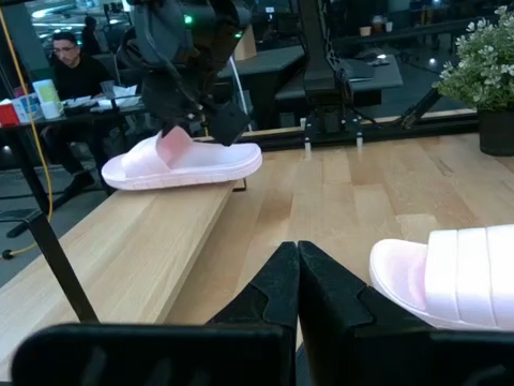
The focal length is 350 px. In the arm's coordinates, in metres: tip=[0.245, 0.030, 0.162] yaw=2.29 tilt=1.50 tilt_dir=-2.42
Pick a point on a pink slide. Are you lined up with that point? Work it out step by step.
Pink slide: pixel (168, 161)
Going straight down, the gripper lands: below the picture
Gap right in the picture ≈ -0.169 m
Gap up in the picture ≈ 0.407 m
Picture right, in the arm's axes = (cos(yaw), sin(yaw)) = (cos(2.29), sin(2.29)) = (-0.659, 0.752)
Picture up, in the arm's axes = (-sin(yaw), cos(yaw)) = (-0.752, -0.659)
Move = gap right * picture right + gap up * picture up = -0.169 * (-0.659, 0.752) + 0.407 * (-0.752, -0.659) = (-0.195, -0.395) m
New position = tip + move = (0.245, 0.030) + (-0.195, -0.395) = (0.050, -0.365) m
Length of the move = sqrt((-0.195)^2 + (-0.395)^2) = 0.441 m
Lined up (within 0.02 m)? 0.441 >= 0.02, so no
